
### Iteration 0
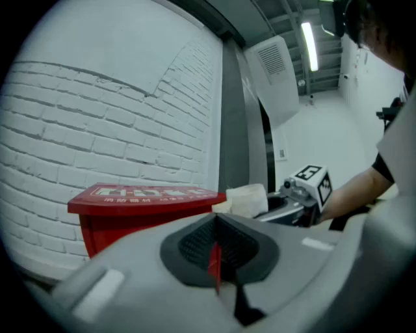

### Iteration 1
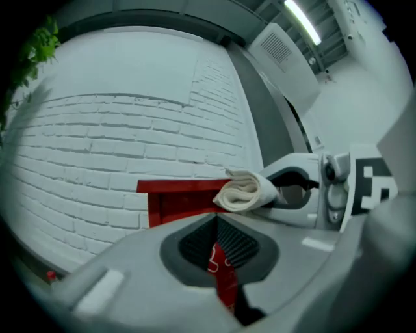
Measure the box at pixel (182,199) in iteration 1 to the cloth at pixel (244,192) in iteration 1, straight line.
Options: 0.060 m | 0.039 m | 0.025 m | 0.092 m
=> 0.092 m
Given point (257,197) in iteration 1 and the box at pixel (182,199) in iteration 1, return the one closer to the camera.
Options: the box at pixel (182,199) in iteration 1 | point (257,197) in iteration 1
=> point (257,197) in iteration 1
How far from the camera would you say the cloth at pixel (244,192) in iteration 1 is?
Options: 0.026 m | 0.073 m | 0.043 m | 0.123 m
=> 0.123 m
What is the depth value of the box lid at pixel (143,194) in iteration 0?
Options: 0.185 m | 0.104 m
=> 0.185 m
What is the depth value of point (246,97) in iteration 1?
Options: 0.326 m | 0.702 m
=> 0.702 m
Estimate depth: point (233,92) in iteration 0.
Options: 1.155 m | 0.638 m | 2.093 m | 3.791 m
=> 0.638 m
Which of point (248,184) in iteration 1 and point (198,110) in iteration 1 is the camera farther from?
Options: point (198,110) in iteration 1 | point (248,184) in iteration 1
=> point (198,110) in iteration 1
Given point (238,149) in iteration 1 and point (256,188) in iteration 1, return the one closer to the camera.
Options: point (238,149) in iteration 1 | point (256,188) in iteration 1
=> point (256,188) in iteration 1
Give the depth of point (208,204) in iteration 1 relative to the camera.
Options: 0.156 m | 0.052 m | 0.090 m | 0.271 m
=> 0.156 m
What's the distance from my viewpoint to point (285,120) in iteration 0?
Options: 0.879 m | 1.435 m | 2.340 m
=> 2.340 m
